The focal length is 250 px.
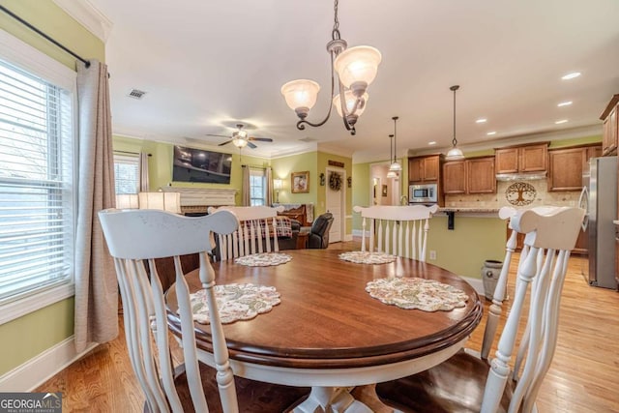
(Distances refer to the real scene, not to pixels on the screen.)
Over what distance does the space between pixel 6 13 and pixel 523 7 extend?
3.35 m

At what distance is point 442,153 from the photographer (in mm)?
6695

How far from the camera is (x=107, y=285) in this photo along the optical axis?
1.90m

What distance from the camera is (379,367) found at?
638 millimetres

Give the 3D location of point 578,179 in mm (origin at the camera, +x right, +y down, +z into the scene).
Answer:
(5369, -540, 5016)

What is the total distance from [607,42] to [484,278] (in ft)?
8.14

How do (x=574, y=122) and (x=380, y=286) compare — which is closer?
(x=380, y=286)

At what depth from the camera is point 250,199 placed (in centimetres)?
729

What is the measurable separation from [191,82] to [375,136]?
12.9 ft

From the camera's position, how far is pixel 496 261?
2896 millimetres

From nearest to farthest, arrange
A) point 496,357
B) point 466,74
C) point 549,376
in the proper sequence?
1. point 496,357
2. point 549,376
3. point 466,74

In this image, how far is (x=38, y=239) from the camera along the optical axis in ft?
5.46

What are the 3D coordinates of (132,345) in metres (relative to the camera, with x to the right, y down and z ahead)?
(-0.47, 0.37, 0.66)

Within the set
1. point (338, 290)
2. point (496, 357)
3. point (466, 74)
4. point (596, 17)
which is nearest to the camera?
point (496, 357)

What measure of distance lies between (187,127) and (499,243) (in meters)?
5.46

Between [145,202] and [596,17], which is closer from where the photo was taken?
[596,17]

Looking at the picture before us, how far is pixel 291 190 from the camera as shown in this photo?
720 cm

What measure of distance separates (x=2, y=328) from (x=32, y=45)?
1677 millimetres

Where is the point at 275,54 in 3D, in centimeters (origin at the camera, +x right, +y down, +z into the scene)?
(-34, -151, 250)

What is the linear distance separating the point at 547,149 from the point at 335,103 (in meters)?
5.78

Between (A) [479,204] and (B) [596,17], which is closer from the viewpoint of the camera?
(B) [596,17]

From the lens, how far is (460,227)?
3146 mm

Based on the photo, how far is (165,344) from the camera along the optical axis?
609mm
